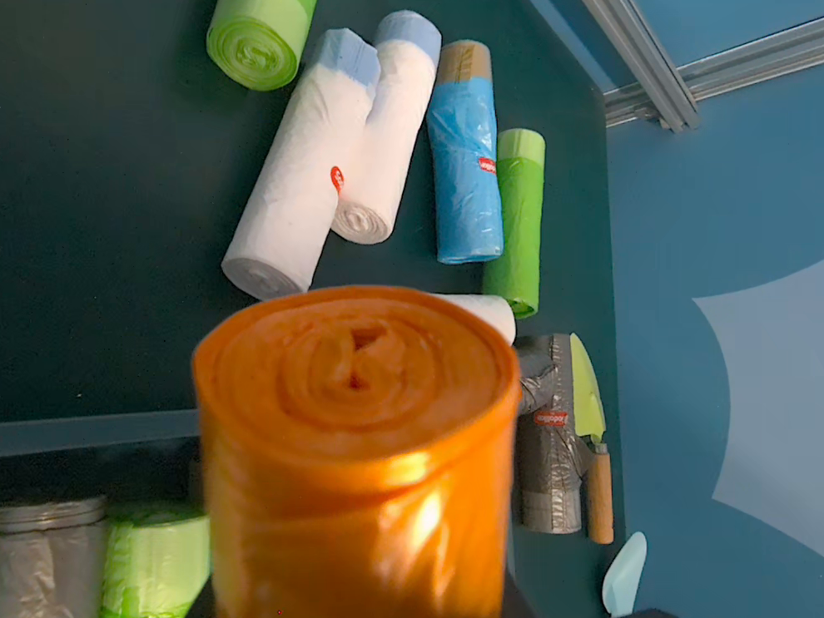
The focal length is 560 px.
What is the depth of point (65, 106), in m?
0.231
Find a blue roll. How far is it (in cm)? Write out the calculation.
Position in the image: (464, 90)
Edge pixels: (455, 43), (472, 261)
Size in the image = sqrt((472 - 455)**2 + (261 - 43)**2) = 219 px
Actual size ~ 14.2 cm
Distance from the camera = focal length * actual size / size in the image = 560 * 14.2 / 219 = 36.3 cm
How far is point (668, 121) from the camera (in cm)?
66.2
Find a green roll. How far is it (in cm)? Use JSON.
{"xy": [259, 27], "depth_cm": 25.6}
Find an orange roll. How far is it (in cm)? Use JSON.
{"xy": [370, 530], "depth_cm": 5.9}
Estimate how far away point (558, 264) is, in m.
0.562
